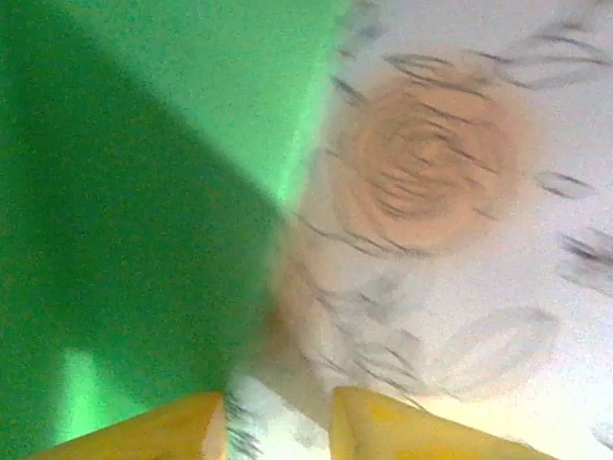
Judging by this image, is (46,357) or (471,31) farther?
(46,357)

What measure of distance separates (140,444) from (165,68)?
0.199 ft

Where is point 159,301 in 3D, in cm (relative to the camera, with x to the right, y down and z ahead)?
(-2.9, 1.4, 10.2)

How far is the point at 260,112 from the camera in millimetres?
88

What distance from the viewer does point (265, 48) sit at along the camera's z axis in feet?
0.280

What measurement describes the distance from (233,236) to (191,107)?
24 millimetres

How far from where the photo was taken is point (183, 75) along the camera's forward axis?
0.089 m

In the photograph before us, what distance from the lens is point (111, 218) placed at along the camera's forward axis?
0.099 meters

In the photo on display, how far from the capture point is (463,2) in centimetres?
7.4

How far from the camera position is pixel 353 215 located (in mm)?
87

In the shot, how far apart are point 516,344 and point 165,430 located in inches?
2.08

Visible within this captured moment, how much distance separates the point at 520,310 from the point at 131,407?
0.080 metres

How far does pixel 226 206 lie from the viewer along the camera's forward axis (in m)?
0.094

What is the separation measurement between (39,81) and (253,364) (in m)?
0.067

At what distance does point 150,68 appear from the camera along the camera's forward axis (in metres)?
0.090

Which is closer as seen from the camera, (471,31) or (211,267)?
(471,31)

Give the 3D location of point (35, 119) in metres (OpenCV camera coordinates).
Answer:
(-0.052, -0.021, 0.097)

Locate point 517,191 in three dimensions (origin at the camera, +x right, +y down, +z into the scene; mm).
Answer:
(29, -5, 75)

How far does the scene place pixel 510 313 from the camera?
79mm
